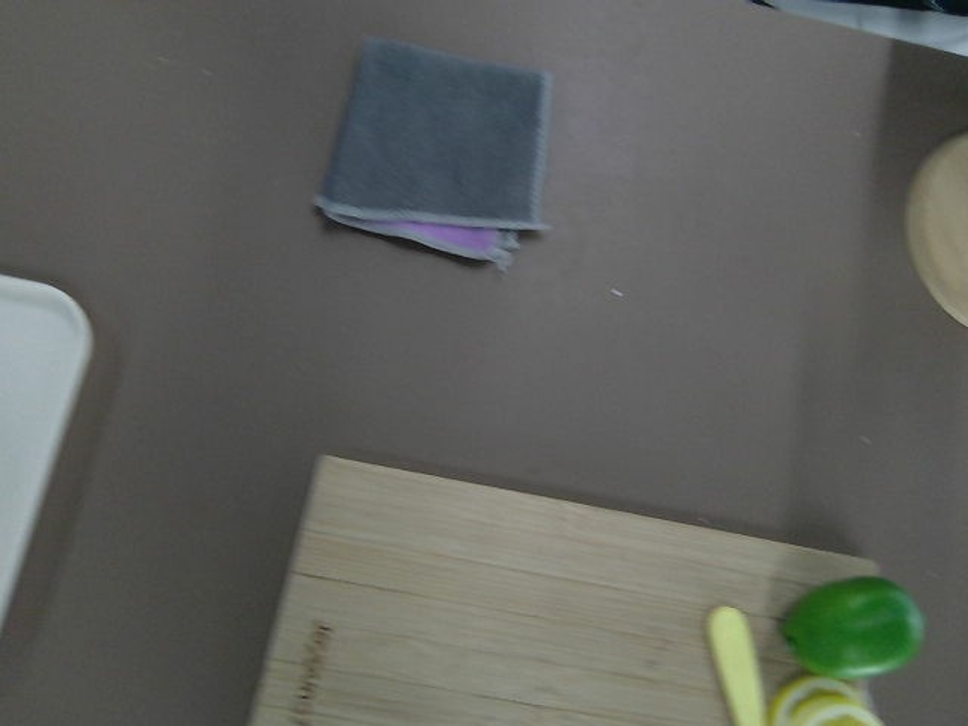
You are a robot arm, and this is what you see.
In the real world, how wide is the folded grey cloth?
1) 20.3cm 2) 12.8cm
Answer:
2
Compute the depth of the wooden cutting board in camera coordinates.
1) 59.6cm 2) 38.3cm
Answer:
2
